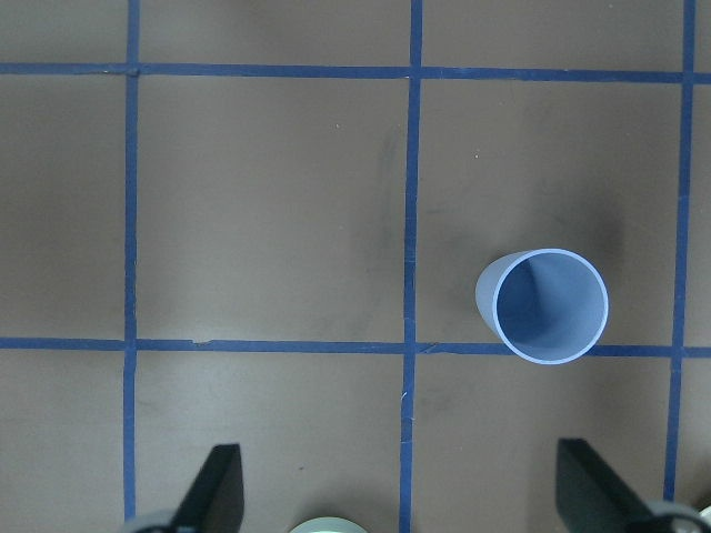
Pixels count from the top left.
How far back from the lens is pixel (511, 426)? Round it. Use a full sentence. Pixel (511, 426) has a depth from the camera of 18 inches.
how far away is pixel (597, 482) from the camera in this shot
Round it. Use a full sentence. Pixel (597, 482) is at a depth of 5 inches.
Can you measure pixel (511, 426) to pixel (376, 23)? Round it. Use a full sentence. As the crow flies, pixel (511, 426) to pixel (376, 23) is 14 inches.
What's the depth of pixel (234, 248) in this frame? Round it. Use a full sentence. Along the camera's viewing axis, pixel (234, 248) is 17 inches out.
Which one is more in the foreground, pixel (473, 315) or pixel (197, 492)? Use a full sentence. In this photo, of pixel (473, 315) and pixel (197, 492), the one closer to the camera is pixel (197, 492).
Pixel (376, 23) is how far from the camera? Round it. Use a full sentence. Pixel (376, 23) is at a depth of 17 inches.
